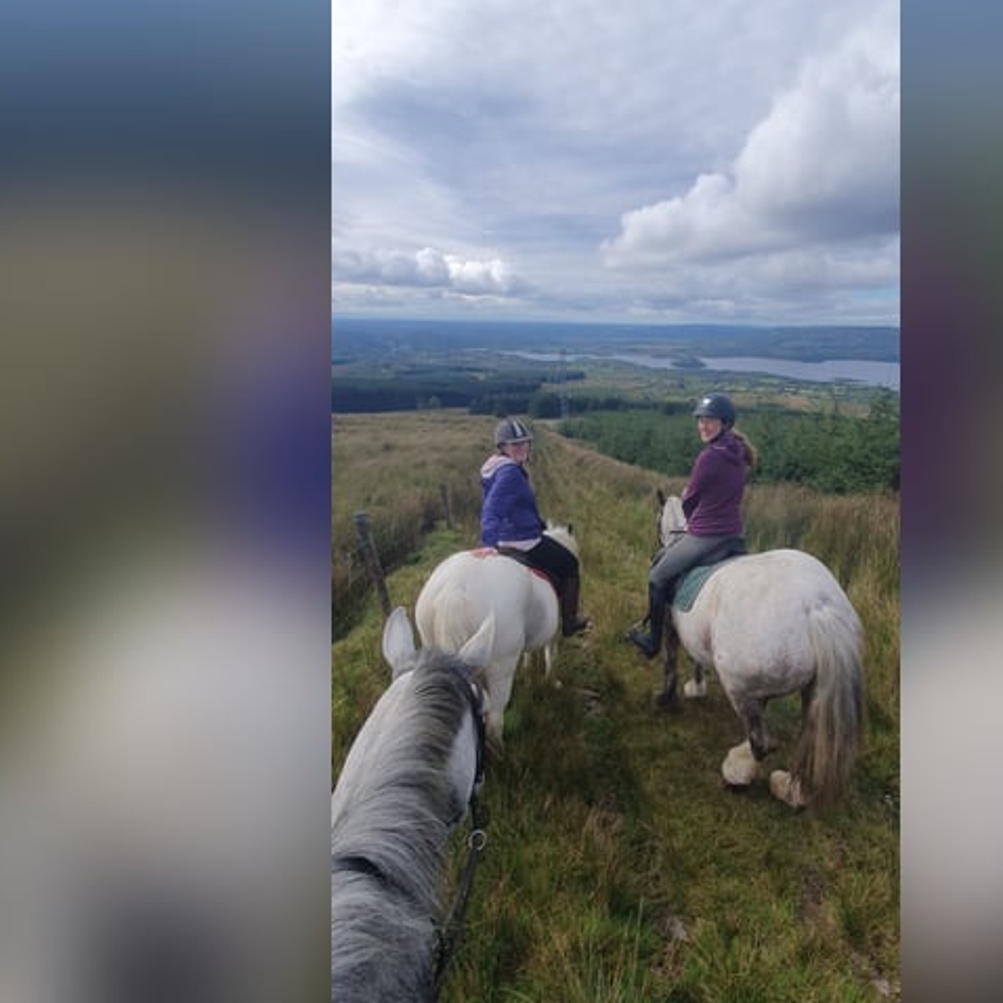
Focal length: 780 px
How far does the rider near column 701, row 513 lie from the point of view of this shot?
I'd estimate 419.6 cm.
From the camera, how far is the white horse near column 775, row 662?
Close to 419.4 cm.
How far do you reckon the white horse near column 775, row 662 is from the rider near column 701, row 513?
The distance is about 89.8 cm.
